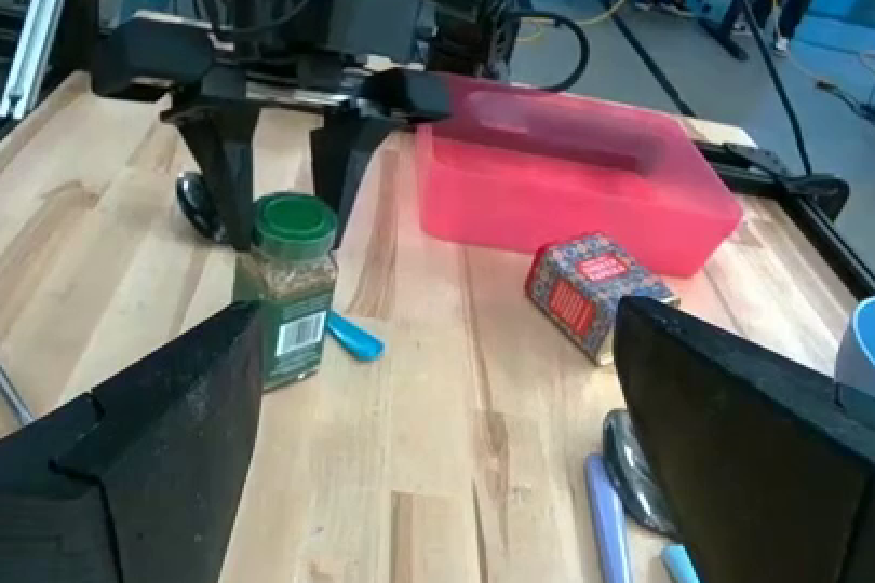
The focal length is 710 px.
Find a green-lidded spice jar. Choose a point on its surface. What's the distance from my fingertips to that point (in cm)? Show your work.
Where the fingertips would meet: pixel (457, 338), depth ≈ 10.9 cm
Green-lidded spice jar: pixel (286, 268), depth ≈ 34.9 cm
Ahead = object depth - fingertip depth = 34.9 - 10.9 = 24.0 cm
Right of the fingertips ≈ -6.2 cm
Down from the fingertips ≈ 0.7 cm
Total distance = sqrt(ahead^2 + right^2 + down^2) = sqrt(24.0^2 + (-6.2)^2 + 0.7^2) = 24.8 cm
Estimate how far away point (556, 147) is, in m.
0.694
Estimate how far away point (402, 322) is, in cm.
46.6
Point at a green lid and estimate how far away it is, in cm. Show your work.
Location: (294, 221)
Edge pixels: (256, 223), (334, 230)
Size in the image = sqrt((334 - 256)^2 + (230 - 223)^2) = 78 px
Physical size ≈ 3.9 cm
Distance from the camera = focal length * physical size / size in the image = 710 * 3.9 / 78 = 35.5 cm
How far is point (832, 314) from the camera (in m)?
0.573
